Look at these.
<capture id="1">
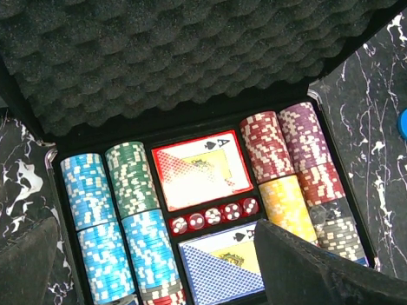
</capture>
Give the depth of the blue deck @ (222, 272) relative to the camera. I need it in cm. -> ~32.6 cm
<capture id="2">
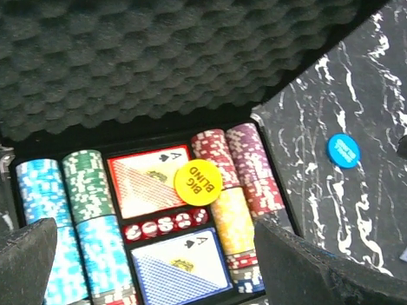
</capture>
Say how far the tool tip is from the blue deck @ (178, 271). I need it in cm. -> ~20.5 cm
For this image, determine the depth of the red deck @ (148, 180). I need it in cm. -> ~36.4 cm
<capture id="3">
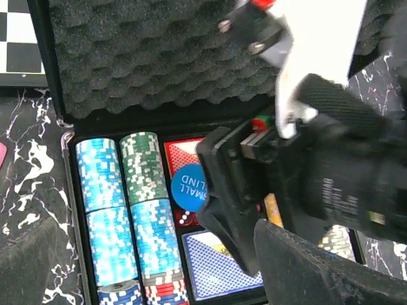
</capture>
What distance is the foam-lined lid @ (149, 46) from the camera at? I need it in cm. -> ~24.9 cm
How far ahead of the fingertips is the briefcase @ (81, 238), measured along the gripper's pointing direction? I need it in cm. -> ~8.5 cm
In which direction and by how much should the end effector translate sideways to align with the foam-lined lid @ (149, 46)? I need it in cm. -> left by 0.6 cm
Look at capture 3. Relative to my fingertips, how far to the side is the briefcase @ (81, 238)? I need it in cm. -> left by 7.1 cm
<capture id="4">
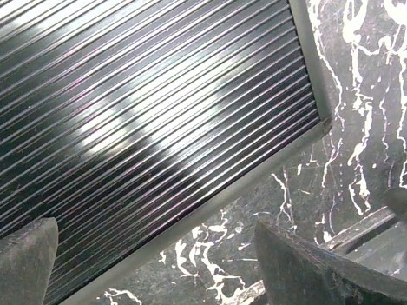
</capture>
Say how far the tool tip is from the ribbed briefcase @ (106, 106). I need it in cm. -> ~5.6 cm
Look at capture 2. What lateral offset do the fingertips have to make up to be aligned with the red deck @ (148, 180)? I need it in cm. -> left by 1.0 cm
